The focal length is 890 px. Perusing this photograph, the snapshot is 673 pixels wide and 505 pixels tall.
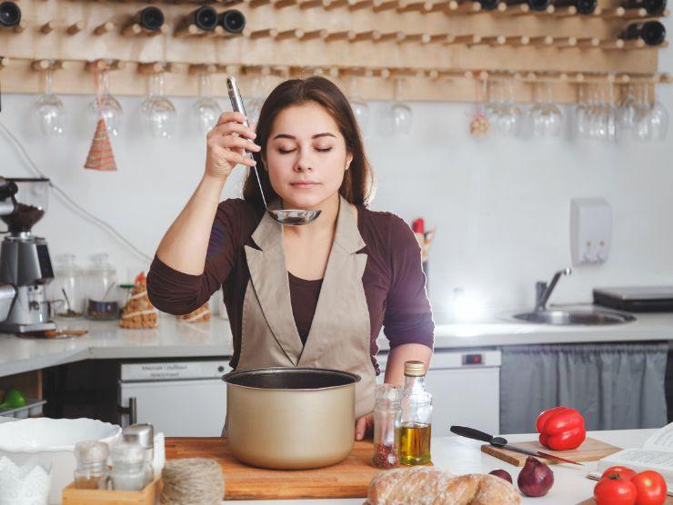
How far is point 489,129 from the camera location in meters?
3.82

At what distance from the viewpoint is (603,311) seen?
378 cm

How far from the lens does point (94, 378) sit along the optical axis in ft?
11.2

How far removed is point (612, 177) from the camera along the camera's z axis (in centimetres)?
402

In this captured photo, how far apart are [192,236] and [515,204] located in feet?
8.22

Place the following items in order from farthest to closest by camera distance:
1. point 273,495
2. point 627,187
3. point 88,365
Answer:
point 627,187, point 88,365, point 273,495

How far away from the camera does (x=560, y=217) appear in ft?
13.1

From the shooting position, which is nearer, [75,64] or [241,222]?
[241,222]

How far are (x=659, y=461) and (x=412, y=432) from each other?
1.44 ft

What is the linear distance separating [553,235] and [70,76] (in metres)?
2.16

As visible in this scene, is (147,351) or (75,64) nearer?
(147,351)

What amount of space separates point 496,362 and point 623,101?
4.76 ft

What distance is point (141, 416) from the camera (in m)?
2.90

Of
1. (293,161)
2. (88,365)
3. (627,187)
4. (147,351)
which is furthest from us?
(627,187)

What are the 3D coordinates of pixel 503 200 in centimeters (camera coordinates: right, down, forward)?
(74, -23, 393)

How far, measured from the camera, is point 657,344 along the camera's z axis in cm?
335

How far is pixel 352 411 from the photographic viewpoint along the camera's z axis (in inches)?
60.1

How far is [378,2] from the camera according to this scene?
3.51 meters

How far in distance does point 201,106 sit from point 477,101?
1.22 meters

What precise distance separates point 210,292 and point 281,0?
1.96 m

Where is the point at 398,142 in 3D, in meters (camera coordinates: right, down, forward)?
(0.27, -0.47, 3.81)

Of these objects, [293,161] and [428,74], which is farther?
[428,74]

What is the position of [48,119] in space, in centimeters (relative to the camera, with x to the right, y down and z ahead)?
(-104, -48, 321)
